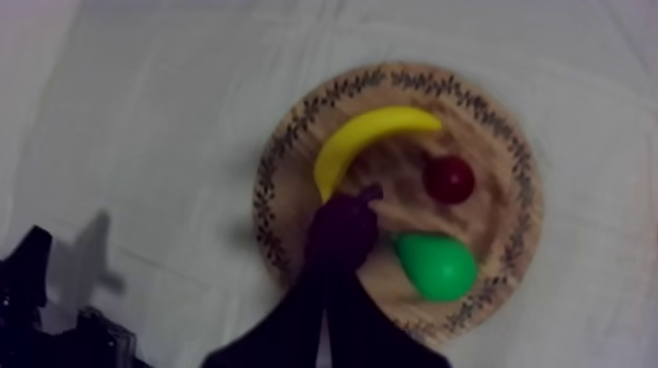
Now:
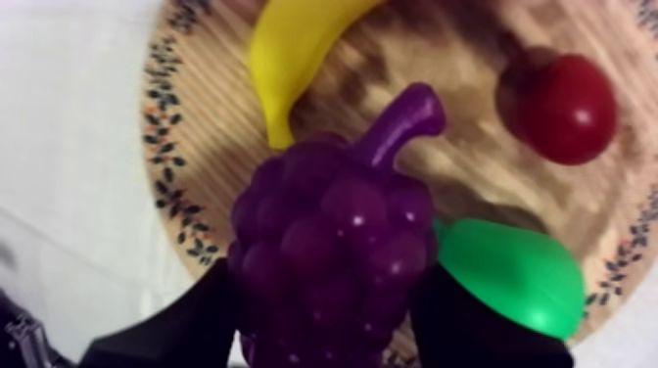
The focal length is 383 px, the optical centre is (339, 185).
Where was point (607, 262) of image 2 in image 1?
[500, 257]
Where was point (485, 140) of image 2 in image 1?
[420, 202]
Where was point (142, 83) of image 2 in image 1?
[256, 178]
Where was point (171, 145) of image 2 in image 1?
[268, 208]
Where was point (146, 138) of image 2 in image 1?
[255, 205]
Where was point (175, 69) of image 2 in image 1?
[274, 172]
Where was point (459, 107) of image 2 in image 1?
[406, 187]
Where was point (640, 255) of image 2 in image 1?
[521, 252]
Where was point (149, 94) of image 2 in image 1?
[259, 183]
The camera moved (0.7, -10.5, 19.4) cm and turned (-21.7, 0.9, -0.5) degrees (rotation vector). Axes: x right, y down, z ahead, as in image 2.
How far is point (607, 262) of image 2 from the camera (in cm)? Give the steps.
In image 1: (500, 257)
Lens distortion: too large to triangulate
Depth ≈ 17.1 cm
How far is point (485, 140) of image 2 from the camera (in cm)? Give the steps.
In image 1: (420, 202)
Lens distortion: too large to triangulate
Depth ≈ 17.0 cm
